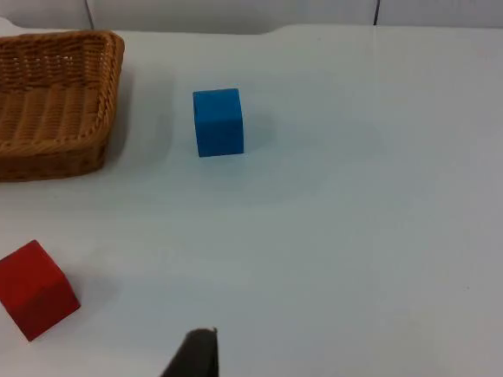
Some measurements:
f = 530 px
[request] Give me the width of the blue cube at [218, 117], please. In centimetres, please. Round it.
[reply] 5 centimeters.
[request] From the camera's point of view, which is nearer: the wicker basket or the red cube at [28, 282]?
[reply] The red cube.
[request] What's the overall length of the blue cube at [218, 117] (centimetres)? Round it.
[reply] 7 centimeters.
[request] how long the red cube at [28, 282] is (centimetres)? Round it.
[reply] 7 centimeters.
